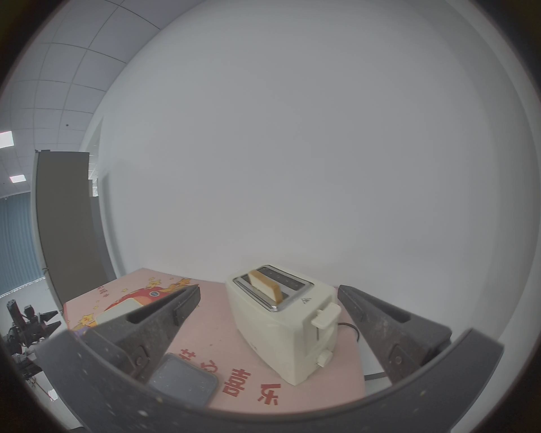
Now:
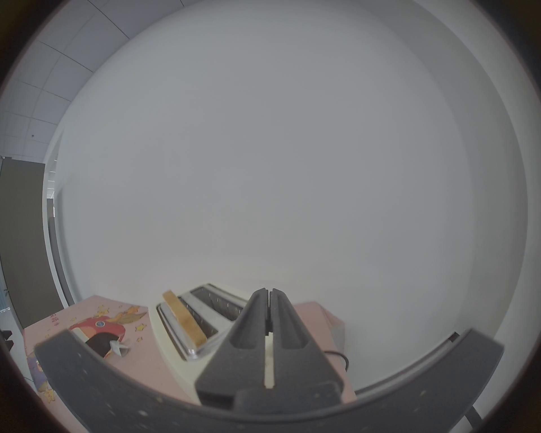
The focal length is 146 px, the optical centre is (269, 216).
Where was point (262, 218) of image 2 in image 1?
[308, 225]
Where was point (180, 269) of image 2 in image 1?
[234, 256]
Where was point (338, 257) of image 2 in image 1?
[364, 263]
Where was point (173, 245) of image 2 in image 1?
[230, 238]
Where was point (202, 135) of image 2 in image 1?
[261, 149]
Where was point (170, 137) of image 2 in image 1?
[232, 147]
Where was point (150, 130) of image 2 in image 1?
[212, 137]
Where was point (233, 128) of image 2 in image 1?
[289, 147]
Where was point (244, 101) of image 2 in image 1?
[299, 121]
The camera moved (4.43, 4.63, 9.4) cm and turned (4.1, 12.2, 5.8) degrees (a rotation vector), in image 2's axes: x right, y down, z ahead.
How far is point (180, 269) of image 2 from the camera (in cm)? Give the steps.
Same point in image 1: (234, 256)
Lens distortion: too large to triangulate
Depth by eye ≈ 37.2 cm
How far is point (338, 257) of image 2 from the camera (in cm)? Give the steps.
Same point in image 1: (364, 263)
Lens distortion: too large to triangulate
Depth by eye ≈ 33.9 cm
